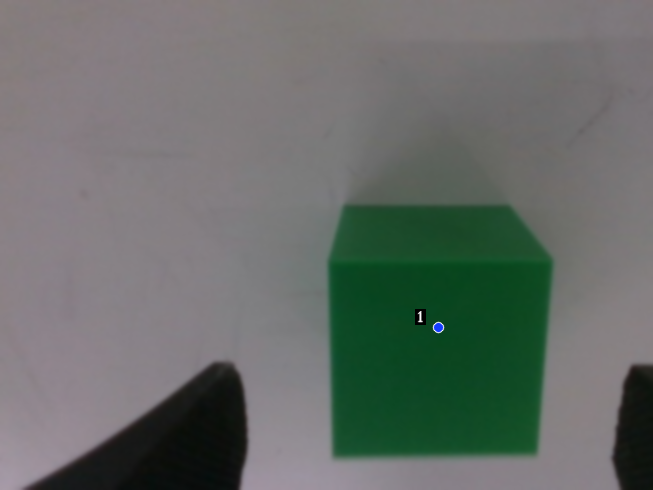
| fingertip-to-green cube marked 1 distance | 2 cm. |
